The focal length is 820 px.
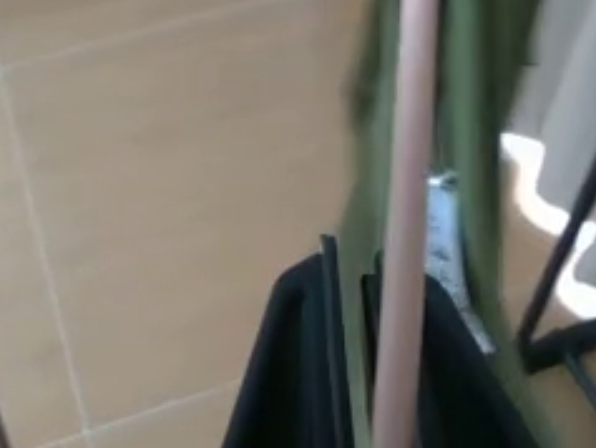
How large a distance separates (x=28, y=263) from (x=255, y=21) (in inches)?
27.45

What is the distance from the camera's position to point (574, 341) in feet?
4.091

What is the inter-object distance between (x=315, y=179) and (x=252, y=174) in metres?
0.112

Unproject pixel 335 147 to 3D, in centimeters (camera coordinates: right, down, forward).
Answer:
(7.0, -13.3, 151.1)

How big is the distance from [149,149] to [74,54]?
12.51 inches

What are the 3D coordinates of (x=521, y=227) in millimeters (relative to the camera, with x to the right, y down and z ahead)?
(385, 10, 1412)

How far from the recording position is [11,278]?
1.348 metres

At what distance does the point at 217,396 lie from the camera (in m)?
1.201

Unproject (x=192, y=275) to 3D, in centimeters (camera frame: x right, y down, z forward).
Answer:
(-17.1, 8.8, 133.9)

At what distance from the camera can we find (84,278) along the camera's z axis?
134.2 centimetres

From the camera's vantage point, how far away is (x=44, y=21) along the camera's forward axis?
1.749m

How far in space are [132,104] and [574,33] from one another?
2.699 ft

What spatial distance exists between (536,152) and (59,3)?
1046 mm

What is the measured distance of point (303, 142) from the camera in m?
1.517

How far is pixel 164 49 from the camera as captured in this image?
168.4cm

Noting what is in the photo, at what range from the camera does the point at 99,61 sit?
1.668 metres

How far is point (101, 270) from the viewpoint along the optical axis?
1.349 m
